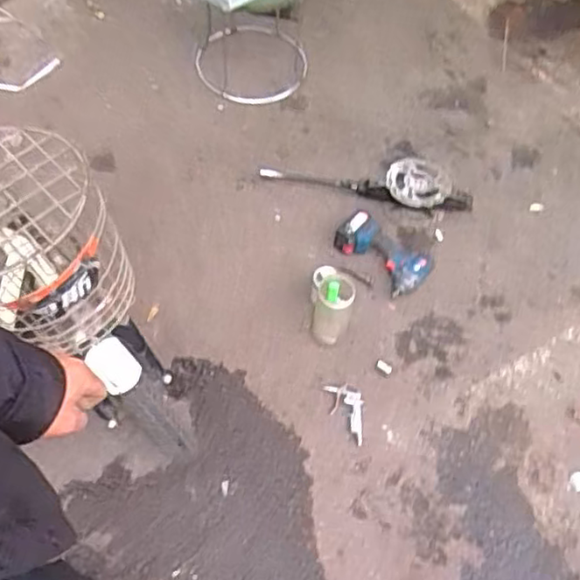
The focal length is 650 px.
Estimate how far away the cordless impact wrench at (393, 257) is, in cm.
172.5
